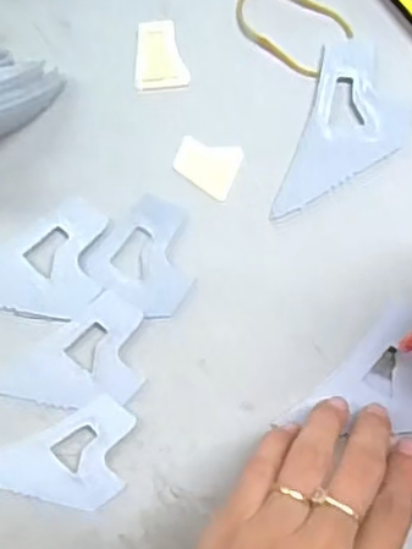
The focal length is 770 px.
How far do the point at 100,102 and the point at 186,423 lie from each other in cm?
14.9

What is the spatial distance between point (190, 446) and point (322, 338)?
3.15 inches

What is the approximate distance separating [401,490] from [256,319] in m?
0.10

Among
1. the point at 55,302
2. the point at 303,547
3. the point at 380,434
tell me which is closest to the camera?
the point at 303,547

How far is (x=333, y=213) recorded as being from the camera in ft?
1.16

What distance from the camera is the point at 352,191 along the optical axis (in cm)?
35.4

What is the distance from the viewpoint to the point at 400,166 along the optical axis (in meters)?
0.35

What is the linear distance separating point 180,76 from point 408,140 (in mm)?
106

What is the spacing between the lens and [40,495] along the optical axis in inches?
13.63

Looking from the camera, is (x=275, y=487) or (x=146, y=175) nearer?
(x=275, y=487)

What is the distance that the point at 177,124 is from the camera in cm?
35.1

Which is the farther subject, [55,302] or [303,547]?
[55,302]

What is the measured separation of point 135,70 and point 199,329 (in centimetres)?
11.8

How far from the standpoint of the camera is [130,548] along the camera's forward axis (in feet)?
1.15

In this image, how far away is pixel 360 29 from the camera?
352 millimetres

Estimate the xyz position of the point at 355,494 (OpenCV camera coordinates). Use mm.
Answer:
(57, 84, 285)

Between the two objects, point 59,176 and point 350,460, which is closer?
point 350,460

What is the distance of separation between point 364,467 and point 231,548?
61 mm

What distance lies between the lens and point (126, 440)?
1.157 feet

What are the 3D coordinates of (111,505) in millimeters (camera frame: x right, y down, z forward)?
(-44, 108, 349)

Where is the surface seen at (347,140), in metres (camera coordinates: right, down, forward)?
(0.064, -0.060, 0.352)

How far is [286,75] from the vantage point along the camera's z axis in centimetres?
35.1

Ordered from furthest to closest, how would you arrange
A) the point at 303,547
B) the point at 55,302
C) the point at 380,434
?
the point at 55,302 → the point at 380,434 → the point at 303,547
